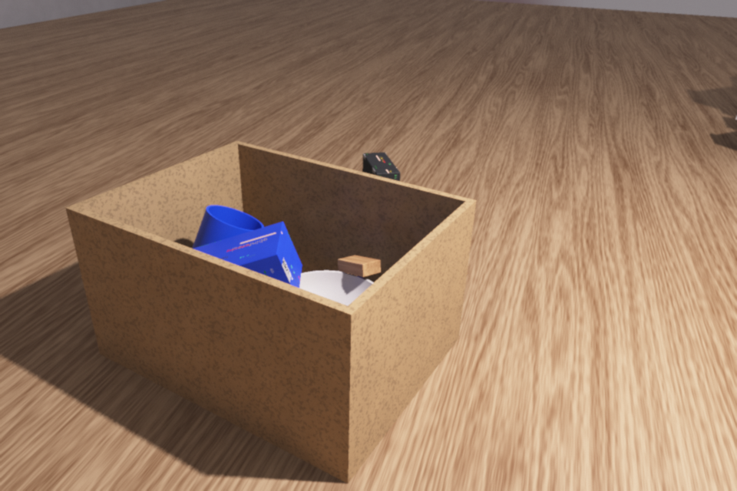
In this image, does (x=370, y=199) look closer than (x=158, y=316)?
No

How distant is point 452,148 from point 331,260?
788 millimetres

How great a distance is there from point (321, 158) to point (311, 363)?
3.201 feet

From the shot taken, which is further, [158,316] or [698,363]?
[698,363]

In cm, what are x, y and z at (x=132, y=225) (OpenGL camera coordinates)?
(-31.2, 2.7, -78.5)

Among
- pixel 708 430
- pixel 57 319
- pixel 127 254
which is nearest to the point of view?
pixel 127 254

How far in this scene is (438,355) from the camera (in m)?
0.800

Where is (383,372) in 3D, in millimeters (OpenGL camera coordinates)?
(16, -136, -638)

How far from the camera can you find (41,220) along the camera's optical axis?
1.154 metres

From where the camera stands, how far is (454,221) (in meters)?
0.706

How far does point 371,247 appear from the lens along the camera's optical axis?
2.841 feet

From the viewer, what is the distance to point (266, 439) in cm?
68.3

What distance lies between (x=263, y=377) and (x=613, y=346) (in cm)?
51.6

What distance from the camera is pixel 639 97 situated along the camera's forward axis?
214.1 centimetres

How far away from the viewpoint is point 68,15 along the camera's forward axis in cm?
338.2

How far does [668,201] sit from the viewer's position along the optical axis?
132.7cm

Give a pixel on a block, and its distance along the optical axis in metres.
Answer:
[359,265], 0.769 metres

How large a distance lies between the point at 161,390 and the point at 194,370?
8.3cm
